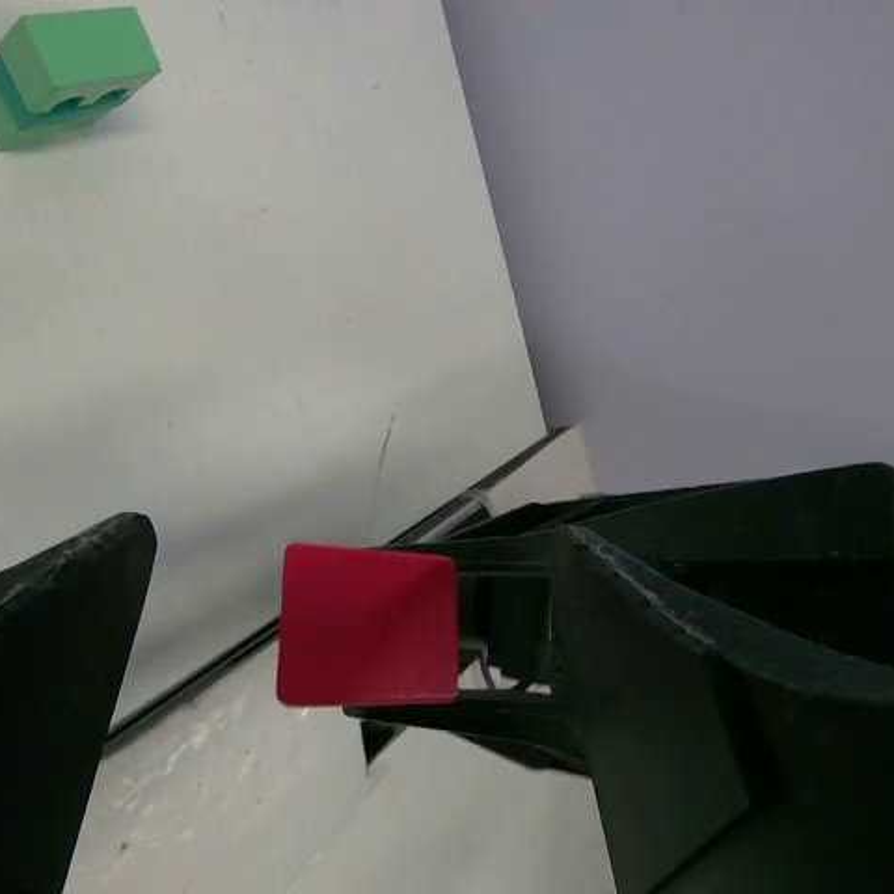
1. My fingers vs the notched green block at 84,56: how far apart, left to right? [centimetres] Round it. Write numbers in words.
left: twelve centimetres
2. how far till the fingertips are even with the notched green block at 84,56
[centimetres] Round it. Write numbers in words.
twenty-five centimetres
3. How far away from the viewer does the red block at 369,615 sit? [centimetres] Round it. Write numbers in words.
fifteen centimetres
